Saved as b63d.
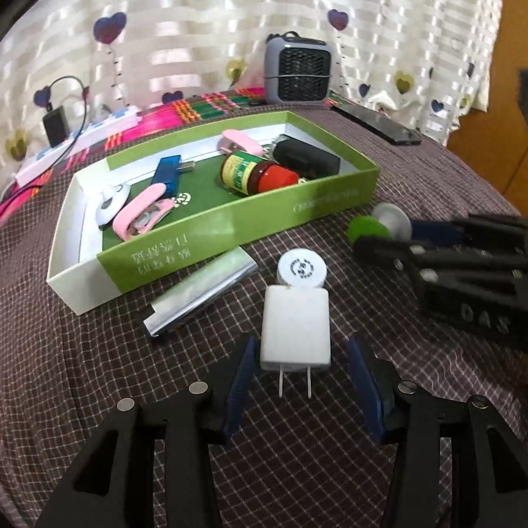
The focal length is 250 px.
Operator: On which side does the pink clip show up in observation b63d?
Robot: left
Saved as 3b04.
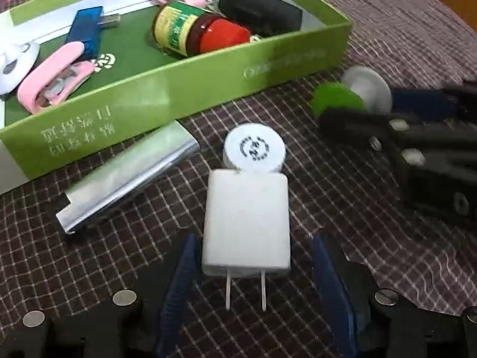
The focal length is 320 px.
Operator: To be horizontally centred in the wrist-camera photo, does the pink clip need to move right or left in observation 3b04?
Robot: right
